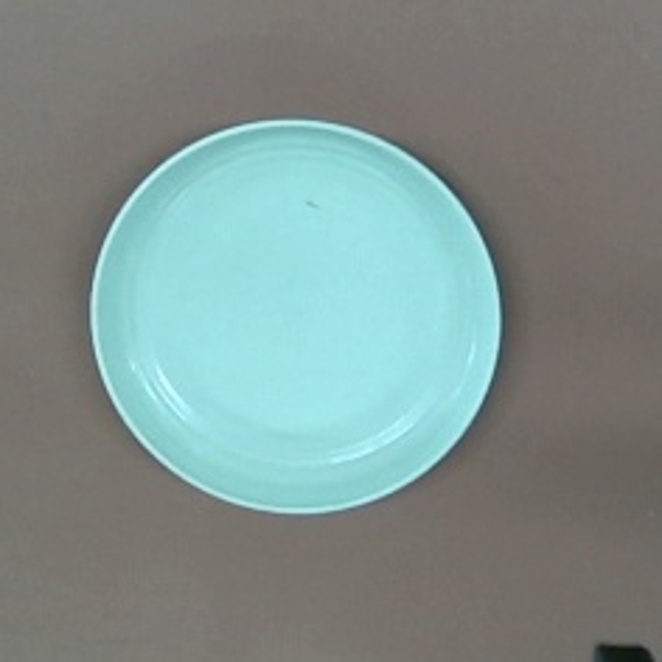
**Planning a pinch grasp on the green plate: how wide is it? Measure in centimetres. Leave out the unit.**
20.0

**At what distance from the camera does the green plate appear? Measure in centimetres. Leave out the unit.**
54.7

